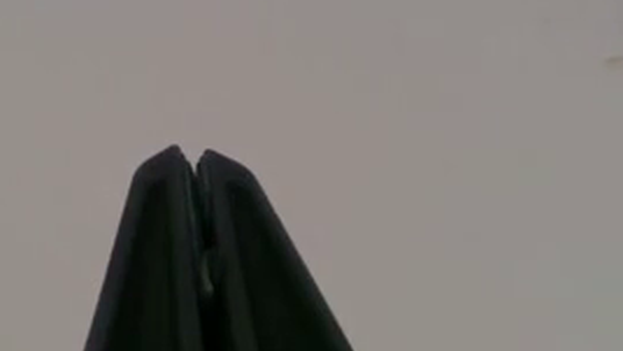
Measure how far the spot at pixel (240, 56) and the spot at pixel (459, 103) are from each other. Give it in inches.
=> 4.9 in
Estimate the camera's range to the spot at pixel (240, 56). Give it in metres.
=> 0.451 m
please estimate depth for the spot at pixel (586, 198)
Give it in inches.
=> 16.5 in
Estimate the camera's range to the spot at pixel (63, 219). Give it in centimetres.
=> 34.9 cm
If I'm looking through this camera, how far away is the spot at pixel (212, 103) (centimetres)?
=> 42.1 cm
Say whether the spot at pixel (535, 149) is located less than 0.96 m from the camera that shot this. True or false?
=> true
